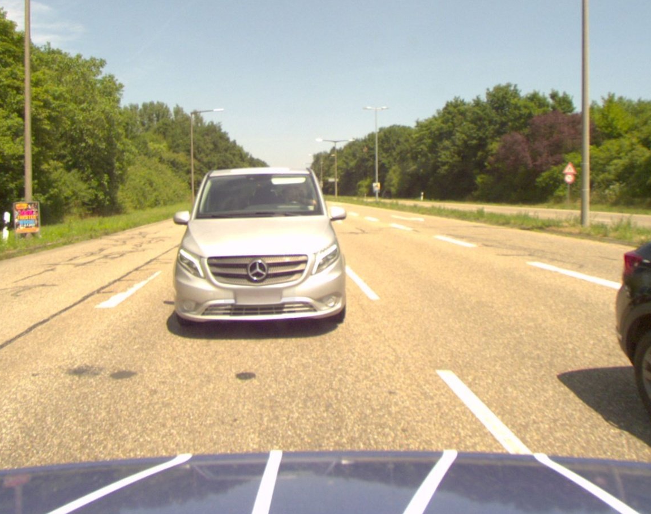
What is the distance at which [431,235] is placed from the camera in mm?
17646

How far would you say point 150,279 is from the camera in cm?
972

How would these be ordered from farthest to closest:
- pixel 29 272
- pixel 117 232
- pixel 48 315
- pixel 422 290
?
pixel 117 232 → pixel 29 272 → pixel 422 290 → pixel 48 315

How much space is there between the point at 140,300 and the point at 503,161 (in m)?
50.3

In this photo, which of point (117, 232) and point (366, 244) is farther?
point (117, 232)

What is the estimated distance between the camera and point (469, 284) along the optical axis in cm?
903

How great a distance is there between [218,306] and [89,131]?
96.7 feet

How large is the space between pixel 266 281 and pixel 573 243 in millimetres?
12166

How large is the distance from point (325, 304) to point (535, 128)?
48.1 metres

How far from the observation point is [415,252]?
13328 mm

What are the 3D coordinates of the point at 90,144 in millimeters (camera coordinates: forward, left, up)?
(33133, 16150, 7646)

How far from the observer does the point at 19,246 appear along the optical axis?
530 inches

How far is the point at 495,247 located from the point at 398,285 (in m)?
6.19

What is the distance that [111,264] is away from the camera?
38.1ft

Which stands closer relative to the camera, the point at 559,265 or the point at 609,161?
the point at 559,265

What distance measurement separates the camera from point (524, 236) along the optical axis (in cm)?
1703

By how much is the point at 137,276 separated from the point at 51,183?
18.2 meters

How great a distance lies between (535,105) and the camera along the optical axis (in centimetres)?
4814

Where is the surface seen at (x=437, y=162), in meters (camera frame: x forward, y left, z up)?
(67.57, -14.11, 12.38)

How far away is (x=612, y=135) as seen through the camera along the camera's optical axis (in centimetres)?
4399

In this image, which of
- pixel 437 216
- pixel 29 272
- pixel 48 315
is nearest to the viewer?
pixel 48 315

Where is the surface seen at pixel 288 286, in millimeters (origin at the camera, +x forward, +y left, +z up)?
(5213, 397, -277)

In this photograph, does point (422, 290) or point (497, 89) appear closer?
point (422, 290)
